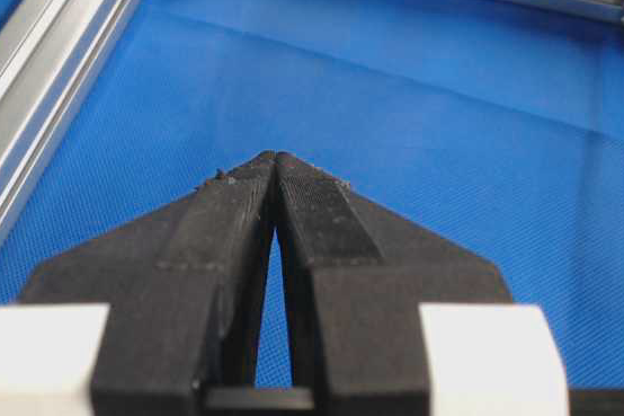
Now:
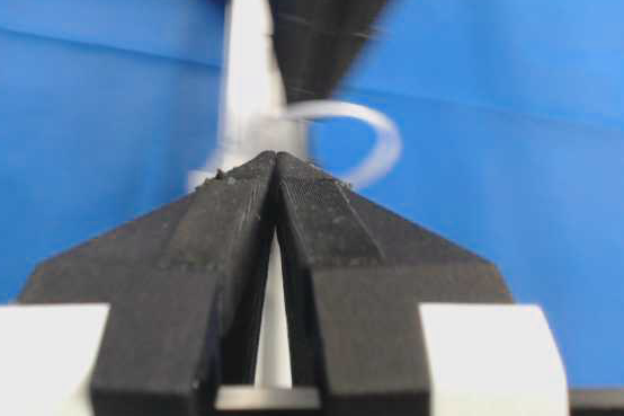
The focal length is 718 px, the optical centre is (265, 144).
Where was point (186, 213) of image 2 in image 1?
on the gripper
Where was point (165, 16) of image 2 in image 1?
[614, 93]
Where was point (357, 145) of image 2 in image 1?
out of view
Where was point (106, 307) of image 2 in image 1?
on the gripper
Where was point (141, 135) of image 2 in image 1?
[607, 226]
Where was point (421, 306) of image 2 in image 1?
on the gripper
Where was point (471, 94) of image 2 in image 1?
out of view
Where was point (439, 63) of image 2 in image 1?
out of view
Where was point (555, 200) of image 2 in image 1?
out of view
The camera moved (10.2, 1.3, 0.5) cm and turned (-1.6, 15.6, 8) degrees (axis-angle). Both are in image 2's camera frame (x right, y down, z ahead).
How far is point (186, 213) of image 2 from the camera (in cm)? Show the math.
Match in image 1: it moves with the camera, so can't triangulate
Estimated depth ~ 10.0 cm
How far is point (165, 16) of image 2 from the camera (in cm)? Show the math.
Match in image 1: (614, 93)
Lens distortion: small
With the camera's turn undone = (614, 93) rotated by (1.6, -15.6, -8) degrees = (386, 47)
Shift in x = 386 - 165 = 221 px
Pixels from centre = 386 - 265 = 121 px
Depth = (focal length * move right - pixels from centre * move ahead) / shift = (718 * 10.2 - 121 * 0.5) / 221 = (7323.6 - 60.5) / 221 = 7263.1 / 221 = 32.9 cm
